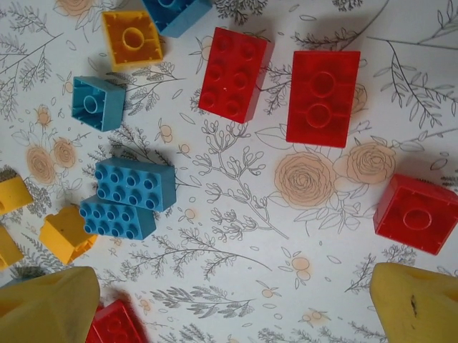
<question>If this photo were rotated 180 degrees, which would then sit nearer the top edge, the yellow-orange lego at pixel (64, 236) or the blue lego at pixel (97, 105)?</question>
<answer>the yellow-orange lego</answer>
<question>Is the yellow-orange lego at pixel (64, 236) most distant from the left or right edge of the photo?</question>
<answer>right</answer>
<question>Turn the image a quarter turn anticlockwise: which of the blue lego at pixel (97, 105) or the yellow-orange lego at pixel (64, 236) is then nearer the right-hand edge?</question>
<answer>the yellow-orange lego</answer>
<question>Pushed sideways the short way to the frame's border, which border does the red lego at pixel (323, 81) hit, left or right?</question>
<answer>right</answer>
<question>If the lens is focused on the yellow-orange lego at pixel (64, 236), should I tell the photographer to turn the focus farther or nearer to sharpen the red lego at pixel (323, 81)?</question>
<answer>nearer</answer>
<question>If a sheet slid horizontally across the camera's lens and covered the red lego at pixel (323, 81) before the yellow-orange lego at pixel (64, 236), which side did it come in from, left or right?</question>
<answer>right</answer>
